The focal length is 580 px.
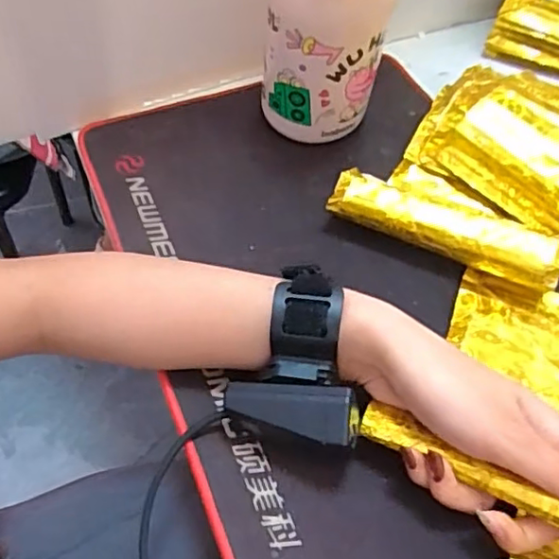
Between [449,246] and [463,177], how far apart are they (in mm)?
74

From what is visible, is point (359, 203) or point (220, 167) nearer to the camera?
point (359, 203)

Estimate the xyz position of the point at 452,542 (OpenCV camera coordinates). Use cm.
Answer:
(8.7, 13.7, 31.3)

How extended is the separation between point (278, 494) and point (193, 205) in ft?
0.739

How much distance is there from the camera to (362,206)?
41.8 centimetres

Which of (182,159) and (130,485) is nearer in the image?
(130,485)

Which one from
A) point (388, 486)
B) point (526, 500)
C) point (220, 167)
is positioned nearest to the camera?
point (526, 500)

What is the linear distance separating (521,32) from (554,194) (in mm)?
205

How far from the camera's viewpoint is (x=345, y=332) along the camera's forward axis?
0.309 m

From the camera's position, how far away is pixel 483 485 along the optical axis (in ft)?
0.984

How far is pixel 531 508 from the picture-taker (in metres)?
0.293

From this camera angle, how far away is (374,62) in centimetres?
43.9

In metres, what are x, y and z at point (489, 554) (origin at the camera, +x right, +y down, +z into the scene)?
(0.105, 0.142, 0.311)

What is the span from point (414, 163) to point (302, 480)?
263 millimetres

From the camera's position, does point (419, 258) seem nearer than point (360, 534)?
No

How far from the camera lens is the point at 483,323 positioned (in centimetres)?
39.3

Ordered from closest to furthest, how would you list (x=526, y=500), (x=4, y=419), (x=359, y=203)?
1. (x=526, y=500)
2. (x=359, y=203)
3. (x=4, y=419)

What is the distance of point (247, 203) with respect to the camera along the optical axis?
17.70 inches

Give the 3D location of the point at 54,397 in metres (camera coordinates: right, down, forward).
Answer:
(-0.460, 0.239, 1.119)

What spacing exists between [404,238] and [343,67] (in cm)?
12.5

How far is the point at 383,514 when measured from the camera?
0.317 metres

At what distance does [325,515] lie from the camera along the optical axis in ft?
1.030

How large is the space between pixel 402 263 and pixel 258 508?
0.202m
